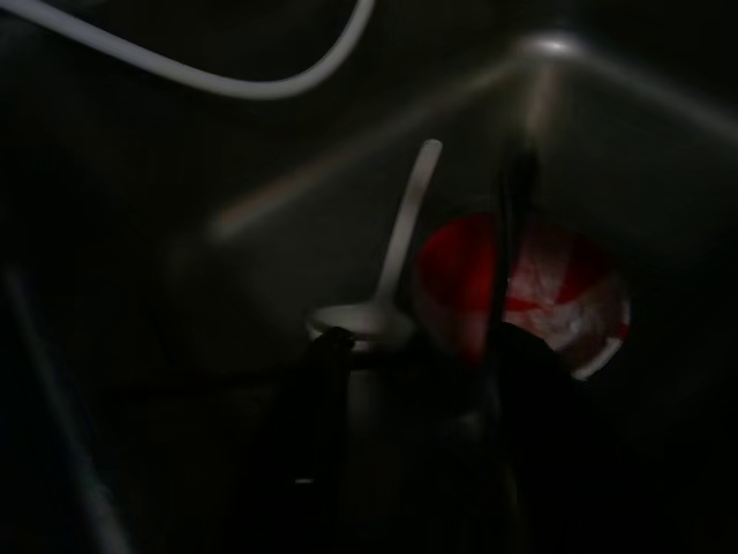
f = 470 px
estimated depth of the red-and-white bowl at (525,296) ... 190 mm.
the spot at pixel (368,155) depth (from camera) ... 321 mm.
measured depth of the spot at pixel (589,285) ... 190 mm.
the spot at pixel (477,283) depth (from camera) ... 208 mm.
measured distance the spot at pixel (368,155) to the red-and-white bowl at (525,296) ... 171 mm.
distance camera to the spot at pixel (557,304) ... 187 mm.
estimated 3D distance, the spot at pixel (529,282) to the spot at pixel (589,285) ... 24 mm.
